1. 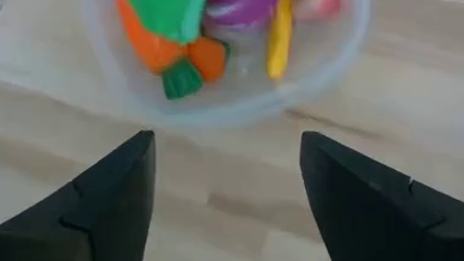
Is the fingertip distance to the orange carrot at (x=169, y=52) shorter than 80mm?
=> Nope.
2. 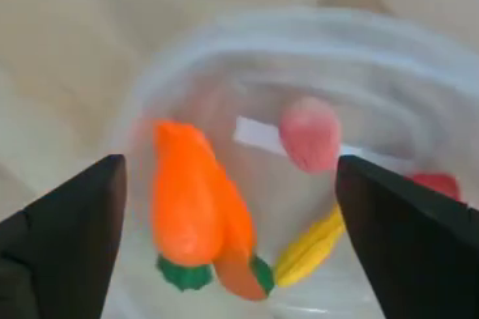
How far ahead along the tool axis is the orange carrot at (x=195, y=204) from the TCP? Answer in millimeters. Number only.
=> 44
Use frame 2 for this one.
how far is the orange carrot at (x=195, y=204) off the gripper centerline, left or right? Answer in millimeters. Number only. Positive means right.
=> -14
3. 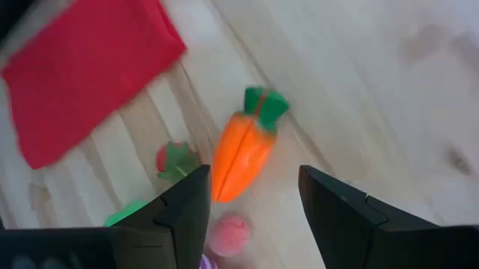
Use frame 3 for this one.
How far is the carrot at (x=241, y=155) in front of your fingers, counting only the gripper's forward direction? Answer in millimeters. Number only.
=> 48
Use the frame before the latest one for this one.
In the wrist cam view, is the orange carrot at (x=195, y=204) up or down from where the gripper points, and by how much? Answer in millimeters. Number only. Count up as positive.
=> -38
